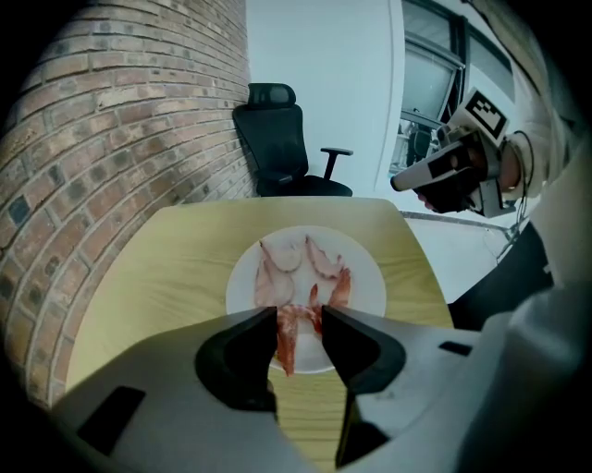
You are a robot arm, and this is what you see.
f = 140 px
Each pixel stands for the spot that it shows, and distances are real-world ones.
the spot at pixel column 238, row 296 / the spot at pixel column 310, row 334 distance: 7.5 centimeters
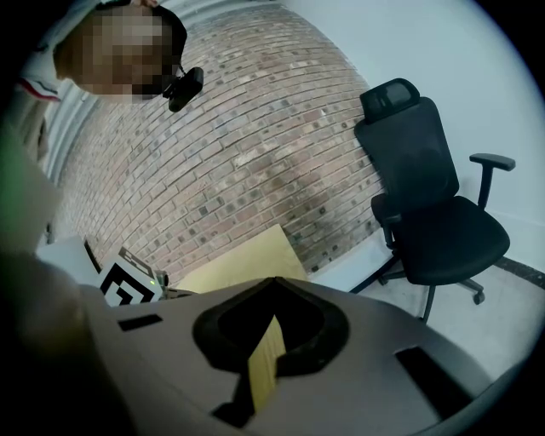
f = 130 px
the spot at pixel column 345, row 160 / the spot at pixel column 266, row 235 distance: 57.8 centimeters
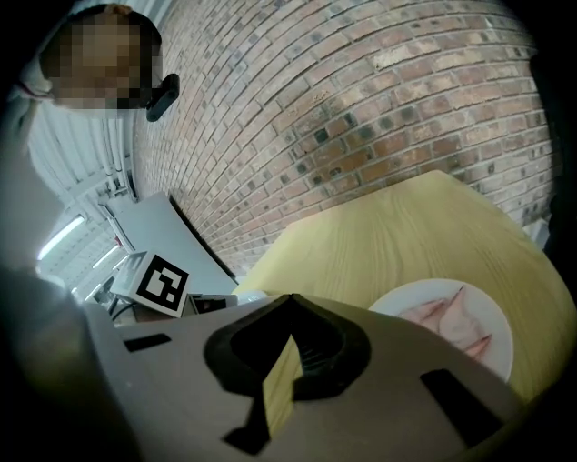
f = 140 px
the spot at pixel column 213, row 257 / the spot at pixel column 322, row 186 distance: 138.8 centimeters
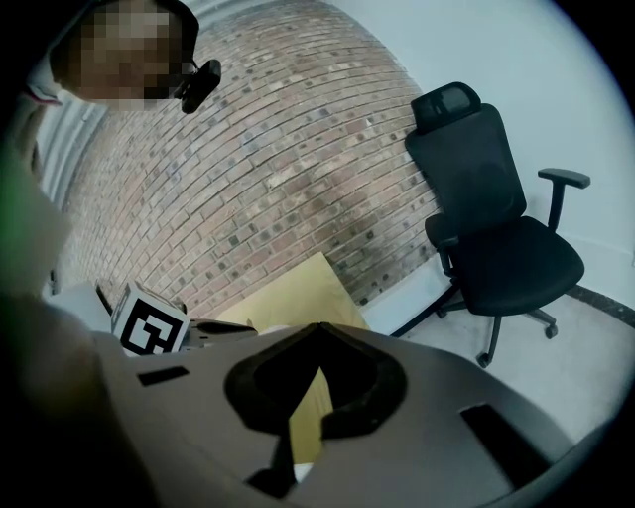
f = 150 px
the spot at pixel column 225, row 237 / the spot at pixel column 214, row 161 distance: 34.0 centimeters
